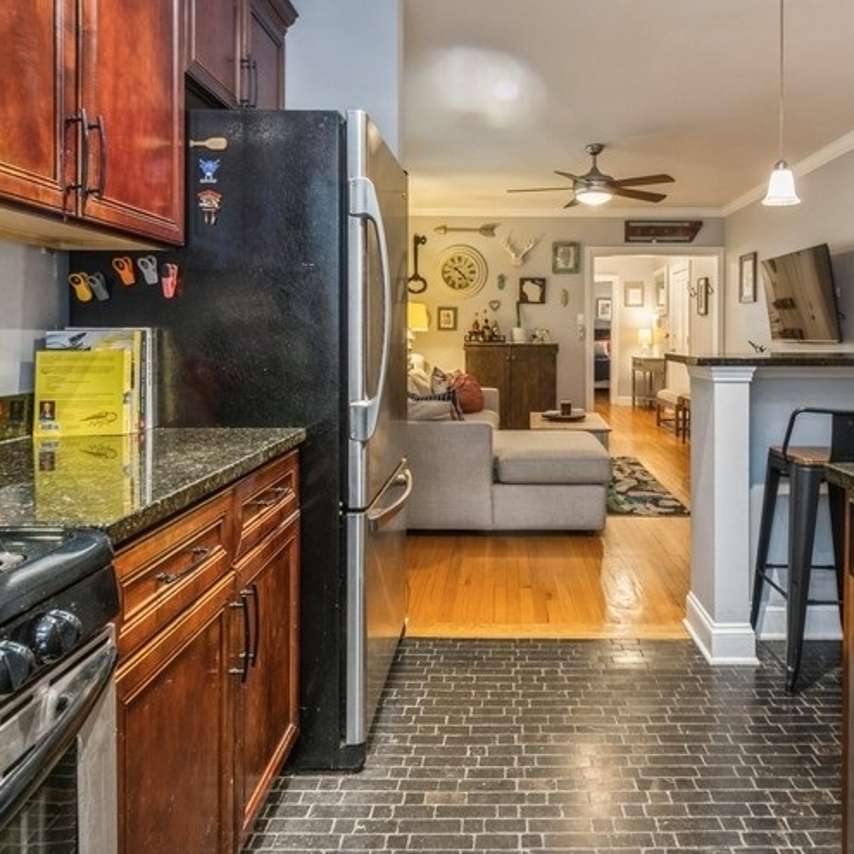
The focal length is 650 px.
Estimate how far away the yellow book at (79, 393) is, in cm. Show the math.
Edges: (33, 393), (137, 393)
Real span ≈ 25.8 cm
Span in the image = 137 − 33 = 104 px
Depth = focal length × real span ÷ span in the image = 650 × 25.8 ÷ 104 = 161.2 cm
